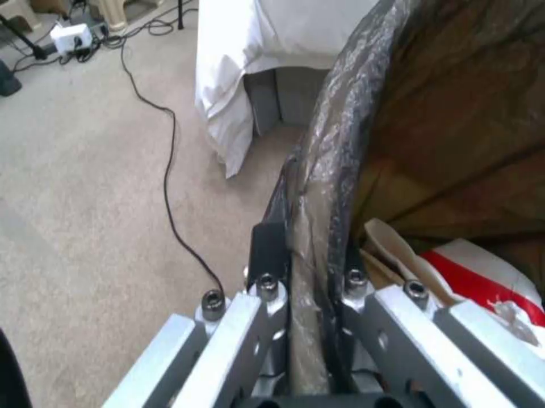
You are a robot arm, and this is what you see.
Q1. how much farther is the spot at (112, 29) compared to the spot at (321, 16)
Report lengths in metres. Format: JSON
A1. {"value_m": 0.962}

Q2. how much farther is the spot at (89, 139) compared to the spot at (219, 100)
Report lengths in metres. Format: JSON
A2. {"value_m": 0.355}

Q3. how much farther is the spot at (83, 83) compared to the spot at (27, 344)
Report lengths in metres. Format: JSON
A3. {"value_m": 0.623}

